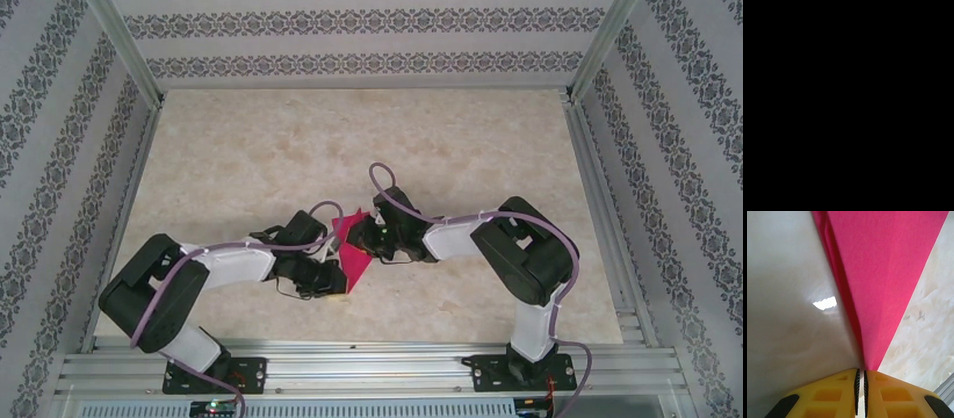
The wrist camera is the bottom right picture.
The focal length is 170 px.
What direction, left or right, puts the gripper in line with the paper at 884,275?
Right.
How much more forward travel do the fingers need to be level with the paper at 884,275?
Approx. 0.7 cm.
